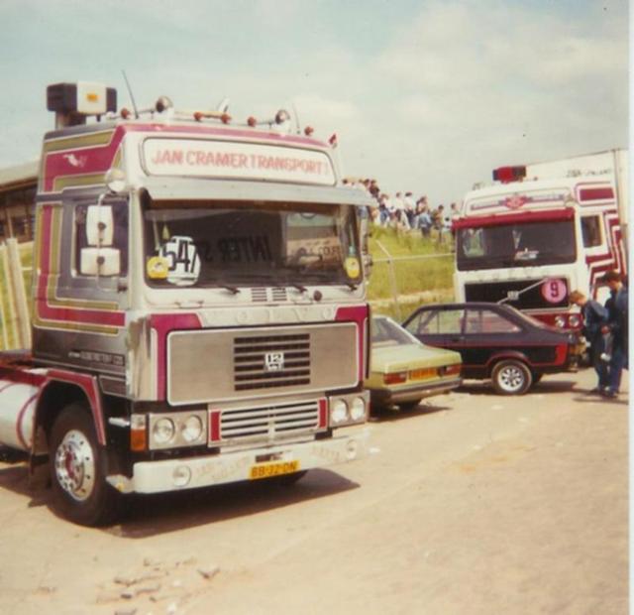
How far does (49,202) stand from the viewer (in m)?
7.86

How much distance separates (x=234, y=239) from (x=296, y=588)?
2.80 metres

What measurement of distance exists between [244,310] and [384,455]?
338 cm

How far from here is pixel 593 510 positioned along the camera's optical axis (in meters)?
6.95

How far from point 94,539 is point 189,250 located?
91.9 inches

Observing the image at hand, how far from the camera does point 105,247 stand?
688 centimetres

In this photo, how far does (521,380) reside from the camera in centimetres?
1398

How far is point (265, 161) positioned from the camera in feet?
25.0

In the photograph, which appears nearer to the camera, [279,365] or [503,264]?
[279,365]

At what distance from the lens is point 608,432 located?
33.7ft

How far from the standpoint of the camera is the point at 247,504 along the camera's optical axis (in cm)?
812

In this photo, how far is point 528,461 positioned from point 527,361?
507 cm

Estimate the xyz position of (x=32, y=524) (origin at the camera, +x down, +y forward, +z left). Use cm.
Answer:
(177, 753, 233)

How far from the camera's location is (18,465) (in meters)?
9.84

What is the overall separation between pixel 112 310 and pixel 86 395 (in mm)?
831

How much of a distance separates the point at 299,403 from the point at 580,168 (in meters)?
13.0

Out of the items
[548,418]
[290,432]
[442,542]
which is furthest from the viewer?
[548,418]

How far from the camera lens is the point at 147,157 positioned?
6.96 m

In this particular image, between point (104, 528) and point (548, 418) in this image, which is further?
point (548, 418)

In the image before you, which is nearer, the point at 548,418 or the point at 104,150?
the point at 104,150

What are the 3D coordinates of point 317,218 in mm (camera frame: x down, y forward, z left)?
(-747, 7762, -4)

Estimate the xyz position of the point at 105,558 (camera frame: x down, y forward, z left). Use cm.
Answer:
(179, 658, 151)

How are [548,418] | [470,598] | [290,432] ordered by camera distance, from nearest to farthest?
1. [470,598]
2. [290,432]
3. [548,418]
